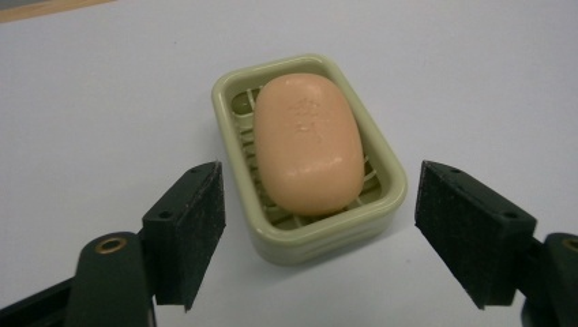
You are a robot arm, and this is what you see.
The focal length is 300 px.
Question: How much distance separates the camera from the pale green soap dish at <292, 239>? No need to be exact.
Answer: 14 centimetres

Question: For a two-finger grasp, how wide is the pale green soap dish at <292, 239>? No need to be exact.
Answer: 8 centimetres

